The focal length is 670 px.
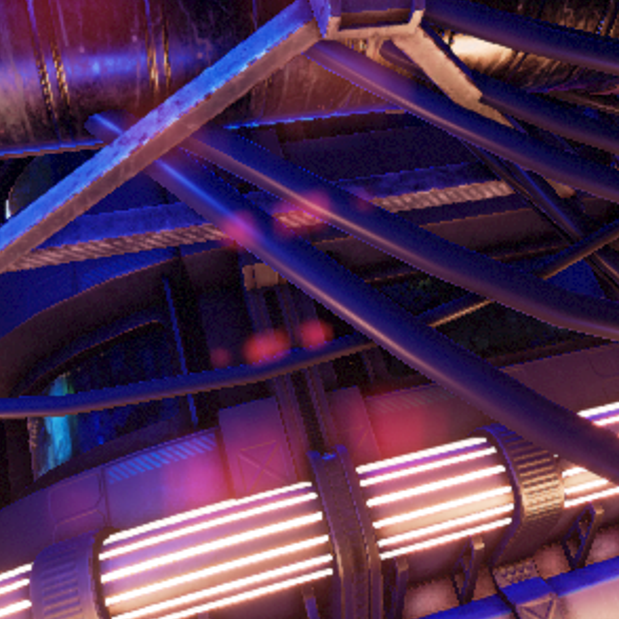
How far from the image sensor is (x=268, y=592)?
5.19 m

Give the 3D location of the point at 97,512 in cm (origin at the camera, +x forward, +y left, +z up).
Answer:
(571, 181, -172)

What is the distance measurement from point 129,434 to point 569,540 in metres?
4.21

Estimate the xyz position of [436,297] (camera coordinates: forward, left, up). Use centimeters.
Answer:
(769, -142, 14)

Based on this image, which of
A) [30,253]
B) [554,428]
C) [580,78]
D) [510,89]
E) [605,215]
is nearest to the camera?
[554,428]

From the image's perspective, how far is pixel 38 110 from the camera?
3.07 meters

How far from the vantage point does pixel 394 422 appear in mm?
6192

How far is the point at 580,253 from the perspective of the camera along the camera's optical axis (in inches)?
151

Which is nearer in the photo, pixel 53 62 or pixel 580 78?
pixel 53 62

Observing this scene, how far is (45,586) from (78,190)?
339cm

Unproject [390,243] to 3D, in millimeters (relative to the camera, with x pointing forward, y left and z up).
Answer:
(3461, -407, 345)

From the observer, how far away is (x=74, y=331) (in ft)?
22.6

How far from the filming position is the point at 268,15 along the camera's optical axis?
3094 millimetres

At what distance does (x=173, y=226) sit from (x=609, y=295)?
5880 mm

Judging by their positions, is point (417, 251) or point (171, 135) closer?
point (171, 135)

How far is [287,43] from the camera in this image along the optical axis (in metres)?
2.68

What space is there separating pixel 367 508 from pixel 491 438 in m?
1.28

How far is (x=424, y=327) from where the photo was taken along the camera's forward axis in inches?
118

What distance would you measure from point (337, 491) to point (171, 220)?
2.50 meters

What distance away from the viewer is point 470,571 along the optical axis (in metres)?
5.71

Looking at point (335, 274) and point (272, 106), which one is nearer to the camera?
point (335, 274)

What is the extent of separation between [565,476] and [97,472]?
155 inches

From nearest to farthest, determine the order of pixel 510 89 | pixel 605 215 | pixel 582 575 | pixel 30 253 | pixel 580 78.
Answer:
1. pixel 510 89
2. pixel 30 253
3. pixel 580 78
4. pixel 582 575
5. pixel 605 215
